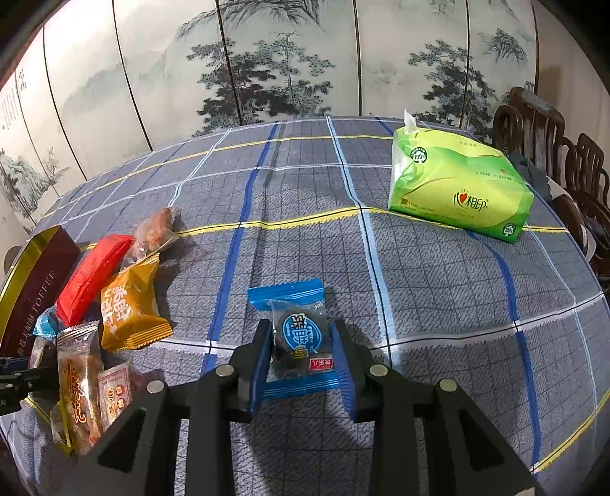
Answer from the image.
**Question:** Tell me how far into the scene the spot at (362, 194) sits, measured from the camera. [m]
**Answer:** About 0.212 meters

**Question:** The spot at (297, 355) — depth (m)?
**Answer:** About 0.104 meters

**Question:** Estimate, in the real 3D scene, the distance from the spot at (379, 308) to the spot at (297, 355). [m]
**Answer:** About 0.058 meters

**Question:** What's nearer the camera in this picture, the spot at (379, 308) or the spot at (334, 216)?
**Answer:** The spot at (379, 308)

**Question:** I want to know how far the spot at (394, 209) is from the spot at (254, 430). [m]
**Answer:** About 0.189 meters

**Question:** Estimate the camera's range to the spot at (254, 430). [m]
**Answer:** About 0.094 meters

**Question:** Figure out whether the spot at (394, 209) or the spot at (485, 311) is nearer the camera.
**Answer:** The spot at (485, 311)

